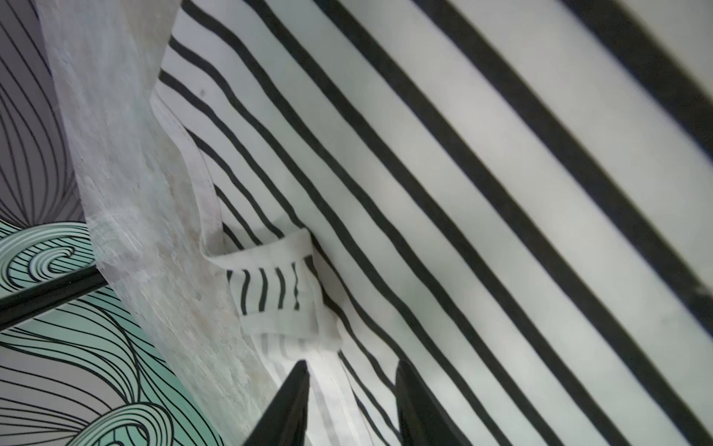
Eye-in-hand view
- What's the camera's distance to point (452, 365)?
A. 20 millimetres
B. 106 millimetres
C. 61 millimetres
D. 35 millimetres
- B.
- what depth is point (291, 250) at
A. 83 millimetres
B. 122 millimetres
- B.
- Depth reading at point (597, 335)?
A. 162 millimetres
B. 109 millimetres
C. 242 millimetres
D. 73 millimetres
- D.
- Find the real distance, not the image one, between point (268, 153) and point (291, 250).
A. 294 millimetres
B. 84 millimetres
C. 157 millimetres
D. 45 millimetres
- D.
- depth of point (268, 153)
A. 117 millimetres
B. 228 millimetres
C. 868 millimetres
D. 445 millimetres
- A.
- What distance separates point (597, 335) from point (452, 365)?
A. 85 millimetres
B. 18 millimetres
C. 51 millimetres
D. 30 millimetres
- C.
